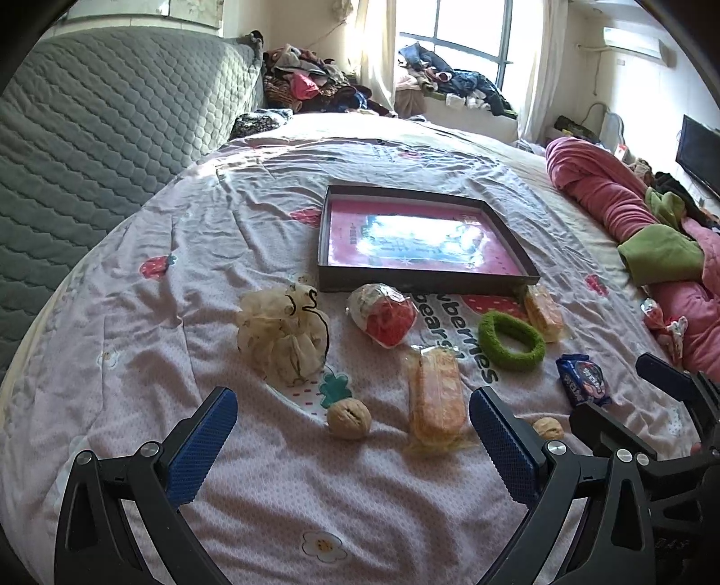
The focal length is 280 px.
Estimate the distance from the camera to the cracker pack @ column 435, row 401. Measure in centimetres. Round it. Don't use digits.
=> Twenty centimetres.
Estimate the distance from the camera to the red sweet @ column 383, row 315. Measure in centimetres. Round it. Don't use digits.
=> Twenty-six centimetres.
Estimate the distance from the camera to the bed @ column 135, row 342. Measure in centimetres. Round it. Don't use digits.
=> Twenty-three centimetres.
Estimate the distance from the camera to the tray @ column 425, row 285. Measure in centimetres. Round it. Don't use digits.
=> Thirty-three centimetres.
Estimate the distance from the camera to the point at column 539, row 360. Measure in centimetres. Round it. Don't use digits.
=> Twenty-four centimetres.
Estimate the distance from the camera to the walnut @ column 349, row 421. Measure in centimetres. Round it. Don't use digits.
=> Nineteen centimetres.
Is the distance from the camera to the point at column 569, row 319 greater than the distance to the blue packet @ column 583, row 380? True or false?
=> True.
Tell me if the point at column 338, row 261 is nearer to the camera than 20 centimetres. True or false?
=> False.
